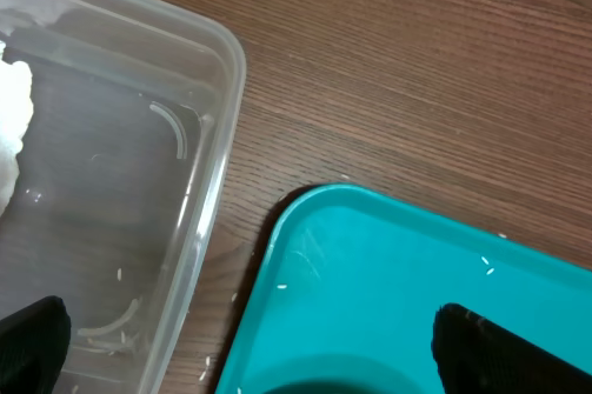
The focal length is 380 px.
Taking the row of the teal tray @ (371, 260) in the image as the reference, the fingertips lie below it.
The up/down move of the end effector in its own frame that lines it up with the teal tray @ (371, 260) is 3.6 inches down.
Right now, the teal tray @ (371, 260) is 7.3 inches from the gripper tips.
